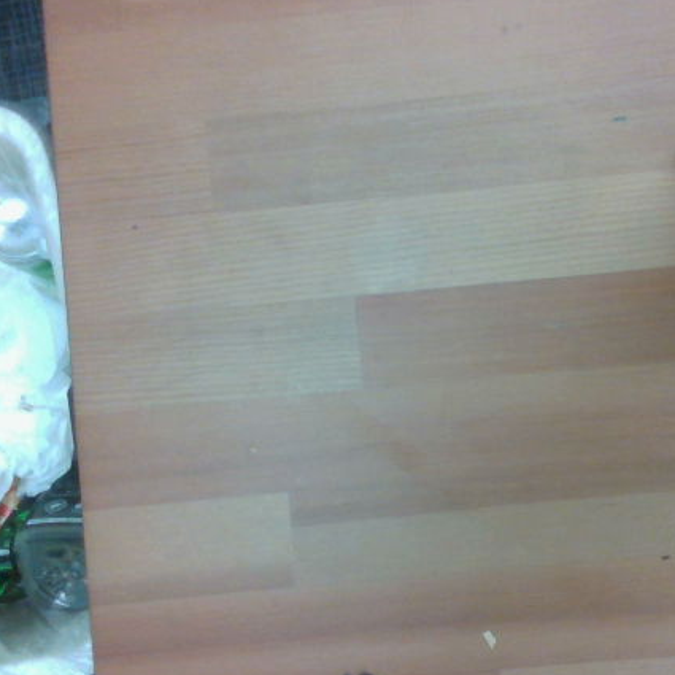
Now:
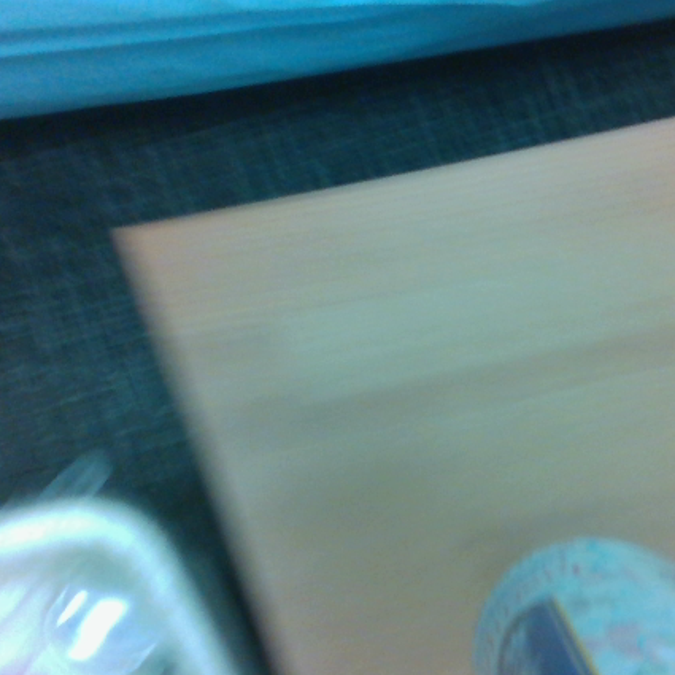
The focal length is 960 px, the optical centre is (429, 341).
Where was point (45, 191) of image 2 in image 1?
out of view
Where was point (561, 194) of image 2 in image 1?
out of view
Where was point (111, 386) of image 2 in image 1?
hidden
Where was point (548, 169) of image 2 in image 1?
out of view
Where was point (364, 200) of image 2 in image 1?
out of view
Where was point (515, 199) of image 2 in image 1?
out of view
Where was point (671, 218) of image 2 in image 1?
out of view
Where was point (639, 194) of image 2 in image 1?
out of view
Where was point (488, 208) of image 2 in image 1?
out of view
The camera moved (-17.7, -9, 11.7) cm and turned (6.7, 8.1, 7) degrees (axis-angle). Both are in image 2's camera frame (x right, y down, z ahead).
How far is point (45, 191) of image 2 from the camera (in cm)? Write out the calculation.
In image 1: out of view, so can't triangulate
Depth ~ 57.6 cm
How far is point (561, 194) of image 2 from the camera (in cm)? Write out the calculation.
In image 1: out of view, so can't triangulate
Depth ~ 33.0 cm
